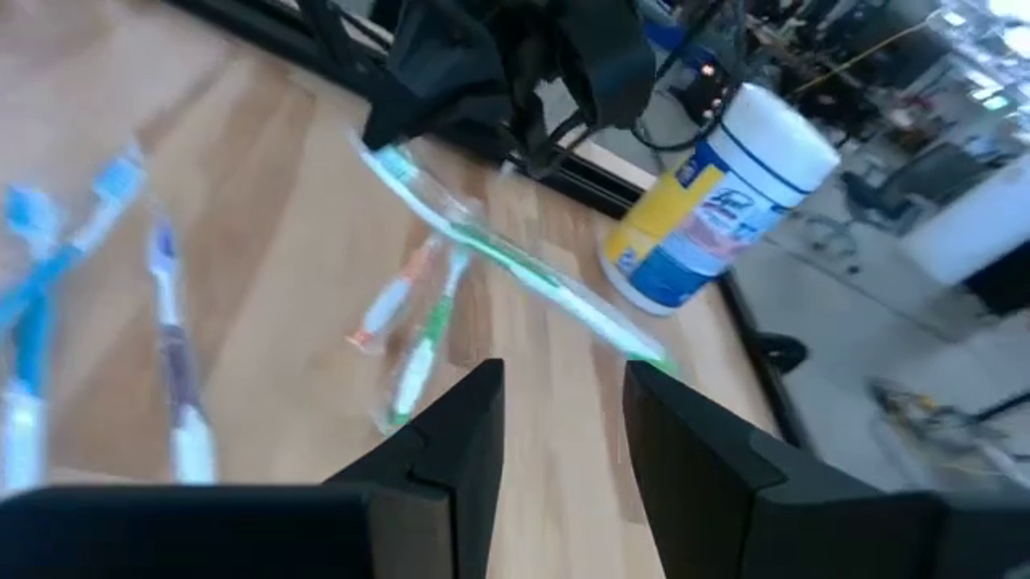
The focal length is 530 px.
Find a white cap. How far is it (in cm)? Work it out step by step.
Location: (778, 135)
Edges: (733, 101), (826, 176)
Size in pixels = sqrt((826 - 733)**2 + (176 - 101)**2) = 119 px
True size ~ 10.0 cm
Distance = focal length * true size / size in pixels = 530 * 10.0 / 119 = 44.5 cm
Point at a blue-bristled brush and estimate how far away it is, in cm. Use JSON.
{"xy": [119, 179], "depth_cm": 29.5}
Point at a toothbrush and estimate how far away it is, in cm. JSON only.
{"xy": [195, 460], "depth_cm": 23.8}
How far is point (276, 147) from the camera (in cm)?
41.1
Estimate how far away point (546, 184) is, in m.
0.603
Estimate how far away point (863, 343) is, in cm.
335.3
